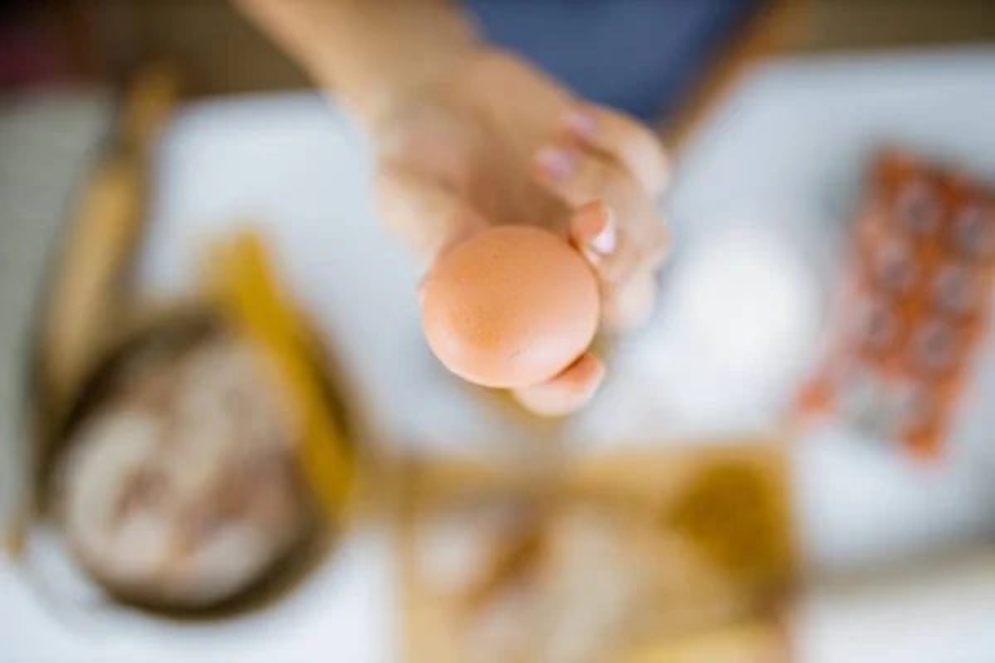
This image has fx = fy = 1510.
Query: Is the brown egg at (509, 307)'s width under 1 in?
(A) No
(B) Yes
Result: (A) No
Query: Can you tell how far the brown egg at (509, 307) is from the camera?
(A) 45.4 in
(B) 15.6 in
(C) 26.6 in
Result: (B) 15.6 in
